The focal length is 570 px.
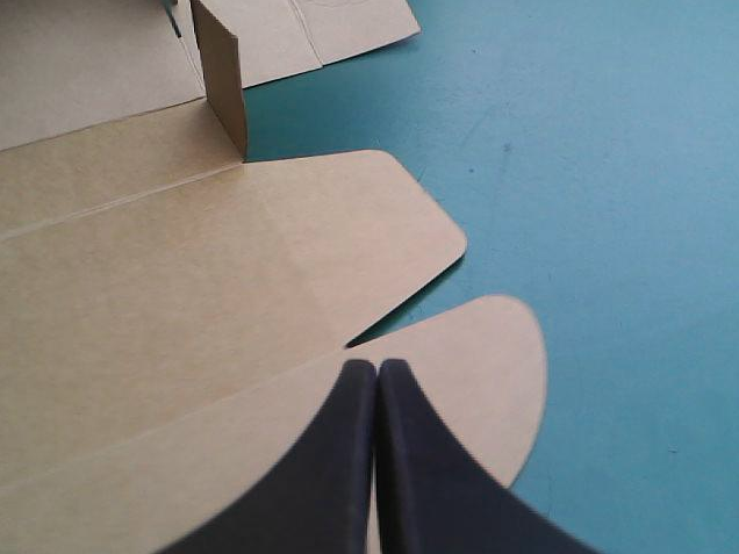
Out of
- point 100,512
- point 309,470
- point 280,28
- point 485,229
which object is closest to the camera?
point 309,470

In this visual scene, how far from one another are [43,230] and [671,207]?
384mm

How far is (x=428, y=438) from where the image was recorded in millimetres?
89

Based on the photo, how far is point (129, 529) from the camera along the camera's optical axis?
23.9 cm

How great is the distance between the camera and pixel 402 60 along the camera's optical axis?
49.6cm

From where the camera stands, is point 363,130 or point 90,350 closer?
point 90,350

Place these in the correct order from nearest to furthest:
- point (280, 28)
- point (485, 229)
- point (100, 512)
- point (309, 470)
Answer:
point (309, 470)
point (100, 512)
point (485, 229)
point (280, 28)

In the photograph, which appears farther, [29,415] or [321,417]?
[29,415]

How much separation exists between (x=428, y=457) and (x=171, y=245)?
0.287 metres

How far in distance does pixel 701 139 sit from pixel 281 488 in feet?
1.421

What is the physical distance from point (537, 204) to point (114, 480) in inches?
11.02

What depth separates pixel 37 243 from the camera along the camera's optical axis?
33.7 centimetres

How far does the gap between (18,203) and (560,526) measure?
35.0cm

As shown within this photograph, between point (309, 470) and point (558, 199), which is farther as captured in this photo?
point (558, 199)

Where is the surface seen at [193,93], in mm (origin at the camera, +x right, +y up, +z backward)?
(-136, 142, -438)

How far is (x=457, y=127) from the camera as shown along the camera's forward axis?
0.429 m

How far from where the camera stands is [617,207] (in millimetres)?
365

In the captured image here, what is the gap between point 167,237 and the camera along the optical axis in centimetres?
34.2

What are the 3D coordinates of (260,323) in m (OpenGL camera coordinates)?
(-0.057, -0.024, -0.304)

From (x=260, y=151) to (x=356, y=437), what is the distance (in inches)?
13.91

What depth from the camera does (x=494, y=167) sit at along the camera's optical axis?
1.297ft

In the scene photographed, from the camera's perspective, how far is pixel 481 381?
283mm

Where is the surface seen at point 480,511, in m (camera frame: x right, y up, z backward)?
(0.013, -0.028, -0.070)
